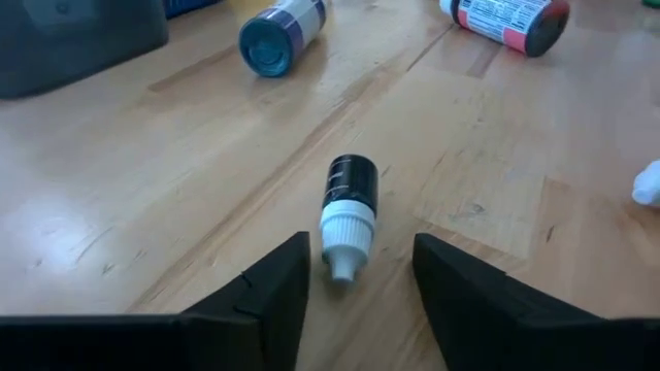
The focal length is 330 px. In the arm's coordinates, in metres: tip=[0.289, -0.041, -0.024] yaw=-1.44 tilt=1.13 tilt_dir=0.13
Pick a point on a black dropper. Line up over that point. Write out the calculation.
Black dropper: at (350, 207)
Spot straight below the gripper: (363, 245)
Offset right in the picture ≈ -0.005 m
Offset up in the picture ≈ 0.007 m
Picture right, in the arm's axes = (cos(yaw), sin(yaw)) = (cos(-1.44), sin(-1.44)) = (0.130, -0.991)
Picture up, in the arm's axes = (-sin(yaw), cos(yaw)) = (0.991, 0.130)
Move = offset right × picture right + offset up × picture up = -0.005 × (0.130, -0.991) + 0.007 × (0.991, 0.130) = (0.006, 0.006) m
Target = tip + move = (0.289, -0.041) + (0.006, 0.006) = (0.295, -0.035) m
Length of the move = √(0.006² + 0.006²) = 0.008 m
Lined up before moving (within 0.02 m)? 0.008 < 0.02, so yes
